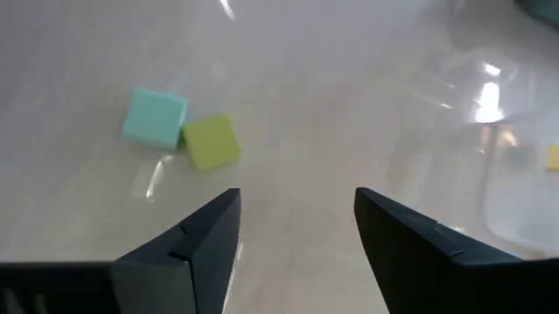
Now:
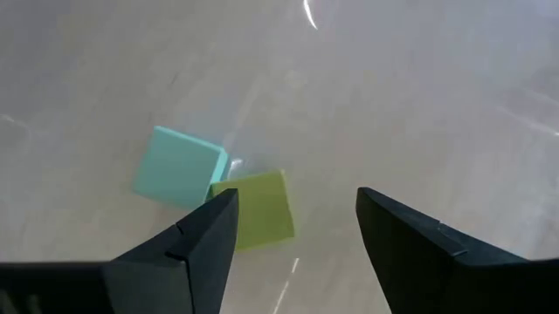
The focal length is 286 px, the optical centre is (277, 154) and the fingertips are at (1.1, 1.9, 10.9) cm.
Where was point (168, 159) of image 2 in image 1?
[147, 111]
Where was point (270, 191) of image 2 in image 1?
[220, 128]
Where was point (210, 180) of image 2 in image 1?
[178, 123]
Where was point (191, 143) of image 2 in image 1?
[163, 99]
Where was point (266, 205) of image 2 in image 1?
[218, 137]
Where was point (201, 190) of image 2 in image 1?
[172, 131]
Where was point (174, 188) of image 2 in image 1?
[154, 131]
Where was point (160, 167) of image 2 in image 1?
[142, 117]
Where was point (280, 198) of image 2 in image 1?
[228, 133]
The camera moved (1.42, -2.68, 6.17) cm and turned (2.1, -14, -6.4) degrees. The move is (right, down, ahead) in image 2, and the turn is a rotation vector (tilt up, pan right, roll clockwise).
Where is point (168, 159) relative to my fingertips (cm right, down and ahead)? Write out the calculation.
Same point in image 1: (147, 111)
Lens distortion: small
Corrected for the turn = (147, 111) rotated by (-2.1, 14, 6.4) degrees = (229, 115)
Shift in x = 229 - 168 = 61 px
Pixels from centre = 229 - 277 = -48 px
Depth = (focal length * move right - pixels from centre * move ahead) / shift = (286 * 1.42 - (-48) * 6.17) / 61 = (406.12 - (-296.16)) / 61 = 702.28 / 61 = 11.5 cm
Right of the camera = (x - centre x) * depth / focal length = (168 - 277) * 11.5 / 286 = -4.4 cm
Down from the camera = (y - centre y) * depth / focal length = (159 - 154) * 11.5 / 286 = 0.2 cm
From the fingertips = (right, down, depth) - fingertips = (-4.4, 0.2, 11.5) - (1.1, 1.9, 10.9) = (-5.5, -1.7, 0.6) cm
Between the fingers? no
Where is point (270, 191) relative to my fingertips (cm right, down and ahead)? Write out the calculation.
Same point in image 1: (220, 128)
Lens distortion: small
Corrected for the turn = (220, 128) rotated by (-2.1, 14, 6.4) degrees = (293, 137)
Shift in y = 137 - 191 = -54 px
Pixels from centre = 137 - 154 = -17 px
Depth = (focal length * move down - pixels from centre * move ahead) / shift = (286 * (-2.68) - (-17) * 6.17) / (-54) = (-766.48 - (-104.89)) / (-54) = -661.59 / (-54) = 12.3 cm
Right of the camera = (x - centre x) * depth / focal length = (270 - 277) * 12.3 / 286 = -0.3 cm
Down from the camera = (y - centre y) * depth / focal length = (191 - 154) * 12.3 / 286 = 1.6 cm
From the fingertips = (right, down, depth) - fingertips = (-0.3, 1.6, 12.3) - (1.1, 1.9, 10.9) = (-1.4, -0.3, 1.4) cm
Between the fingers? maybe
